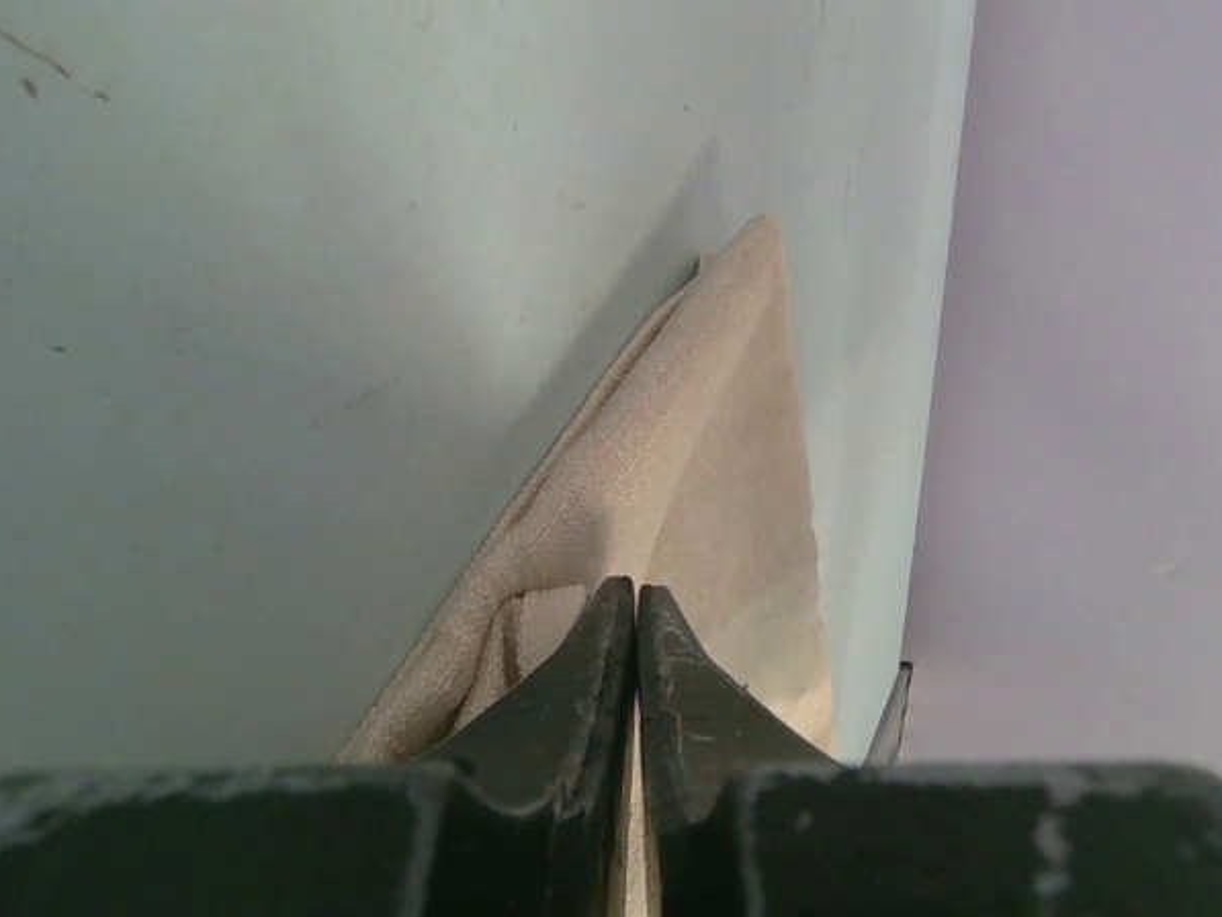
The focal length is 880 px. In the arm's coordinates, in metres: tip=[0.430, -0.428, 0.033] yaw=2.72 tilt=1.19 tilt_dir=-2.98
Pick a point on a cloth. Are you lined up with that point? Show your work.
Cloth: at (662, 500)
Spot straight below the gripper: (544, 581)
Error right in the picture ≈ 0.029 m
Error up in the picture ≈ 0.007 m
Picture right, in the arm's axes = (cos(yaw), sin(yaw)) = (cos(2.72), sin(2.72)) = (-0.912, 0.409)
Picture up, in the arm's axes = (-sin(yaw), cos(yaw)) = (-0.409, -0.912)
Move = error right × picture right + error up × picture up = 0.029 × (-0.912, 0.409) + 0.007 × (-0.409, -0.912) = (-0.029, 0.005) m
Goal = tip + move = (0.430, -0.428) + (-0.029, 0.005) = (0.401, -0.423) m
Length of the move = √((-0.029)² + 0.005²) = 0.029 m
Lined up (within 0.02 m)? 0.029 ≥ 0.02, so no
